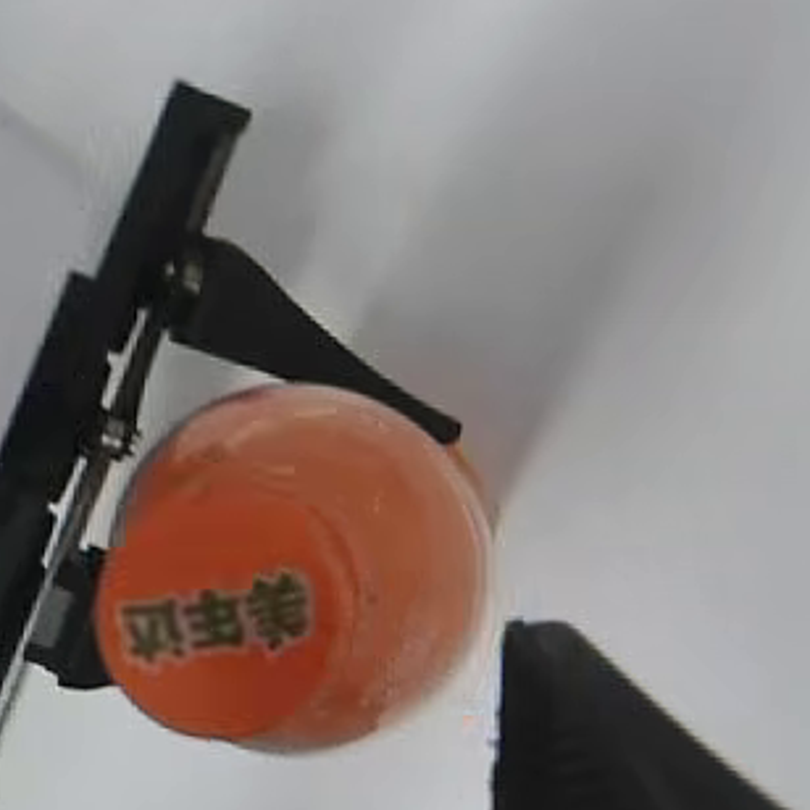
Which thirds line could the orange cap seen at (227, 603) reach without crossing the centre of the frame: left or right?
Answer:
left
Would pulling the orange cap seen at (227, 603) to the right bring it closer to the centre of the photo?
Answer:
yes
